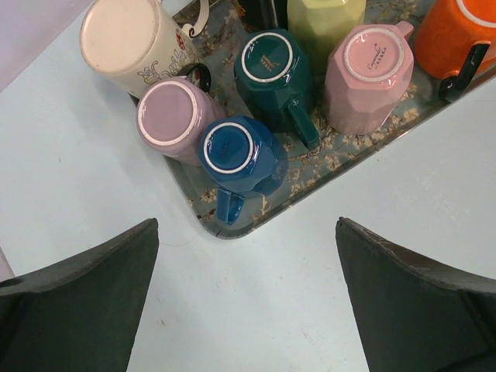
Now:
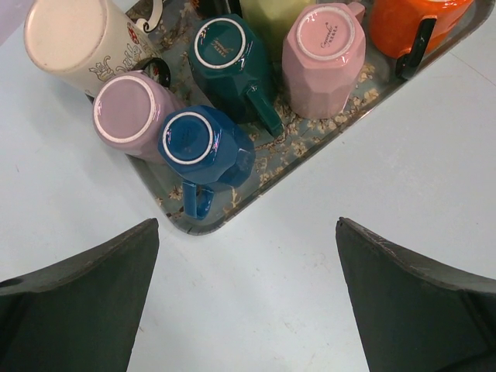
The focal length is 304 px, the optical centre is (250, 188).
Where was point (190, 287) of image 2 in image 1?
[213, 288]
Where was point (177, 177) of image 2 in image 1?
[212, 182]
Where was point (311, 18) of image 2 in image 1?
[361, 39]
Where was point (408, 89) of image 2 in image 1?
[450, 111]
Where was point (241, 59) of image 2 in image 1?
[286, 74]
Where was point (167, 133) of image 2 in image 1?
[209, 141]
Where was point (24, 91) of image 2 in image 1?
[71, 85]
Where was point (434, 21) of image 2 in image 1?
[487, 46]
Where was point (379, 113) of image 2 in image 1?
[417, 133]
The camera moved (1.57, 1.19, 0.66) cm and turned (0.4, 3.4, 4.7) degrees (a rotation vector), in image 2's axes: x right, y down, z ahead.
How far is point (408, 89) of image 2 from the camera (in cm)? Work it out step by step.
In image 1: (450, 111)
Lens distortion: small
With the camera's turn undone = (450, 111) rotated by (-0.4, -3.4, -4.7) degrees = (418, 101)
Shift in y = 101 - 89 = 12 px
Pixels from centre = 101 - 188 = -87 px
Depth = (focal length * move down - pixels from centre * move ahead) / shift = (304 * 1.19 - (-87) * 0.66) / 12 = (361.76 - (-57.42)) / 12 = 419.18 / 12 = 34.9 cm
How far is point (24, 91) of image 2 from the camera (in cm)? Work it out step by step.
In image 1: (71, 85)
Lens distortion: small
With the camera's turn undone = (71, 85) rotated by (-0.4, -3.4, -4.7) degrees = (38, 100)
Shift in x = 38 - 24 = 14 px
Pixels from centre = 38 - 250 = -212 px
Depth = (focal length * move right - pixels from centre * move ahead) / shift = (304 * 1.57 - (-212) * 0.66) / 14 = (477.28 - (-139.92)) / 14 = 617.2 / 14 = 44.1 cm
